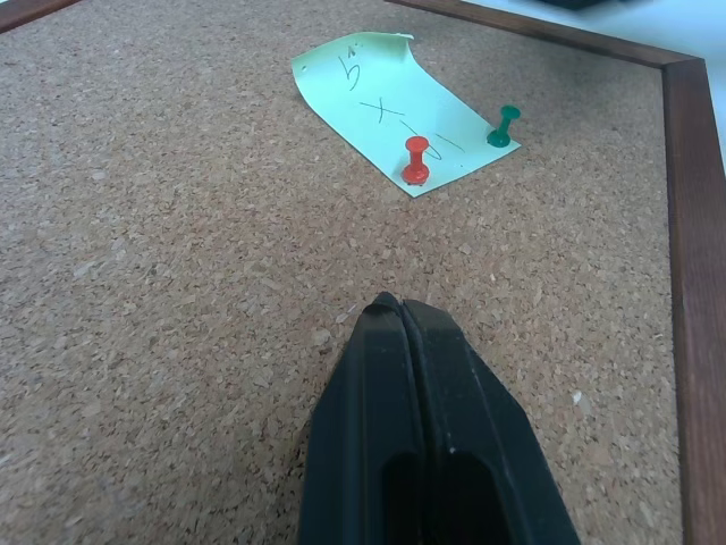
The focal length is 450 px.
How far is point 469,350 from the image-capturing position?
7.9cm

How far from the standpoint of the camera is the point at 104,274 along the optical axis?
10.9 centimetres

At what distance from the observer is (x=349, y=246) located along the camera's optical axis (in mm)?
121

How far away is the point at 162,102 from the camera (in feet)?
0.52

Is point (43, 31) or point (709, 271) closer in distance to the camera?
point (709, 271)

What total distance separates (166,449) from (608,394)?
9.4 centimetres

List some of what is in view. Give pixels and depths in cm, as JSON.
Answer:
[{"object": "green note", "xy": [397, 107], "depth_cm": 16.6}, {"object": "green pushpin", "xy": [504, 127], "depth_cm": 15.2}, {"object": "red pushpin", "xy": [416, 158], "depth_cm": 13.3}]

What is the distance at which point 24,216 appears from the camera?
0.391 feet

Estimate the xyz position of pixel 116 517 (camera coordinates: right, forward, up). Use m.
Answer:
(-0.043, 0.077, -0.043)

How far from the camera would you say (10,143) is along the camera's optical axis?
138 mm

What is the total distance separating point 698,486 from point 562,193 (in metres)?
0.09

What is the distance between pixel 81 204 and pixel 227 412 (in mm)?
77

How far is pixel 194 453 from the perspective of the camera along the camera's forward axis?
8.5 cm

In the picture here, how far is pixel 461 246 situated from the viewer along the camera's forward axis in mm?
124

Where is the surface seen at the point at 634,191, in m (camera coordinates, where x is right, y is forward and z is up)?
(0.090, 0.147, 0.028)

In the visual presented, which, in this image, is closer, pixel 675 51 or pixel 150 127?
pixel 150 127

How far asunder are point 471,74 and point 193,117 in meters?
0.12

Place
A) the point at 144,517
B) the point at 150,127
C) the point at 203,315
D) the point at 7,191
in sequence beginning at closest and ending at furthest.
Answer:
the point at 144,517, the point at 203,315, the point at 7,191, the point at 150,127
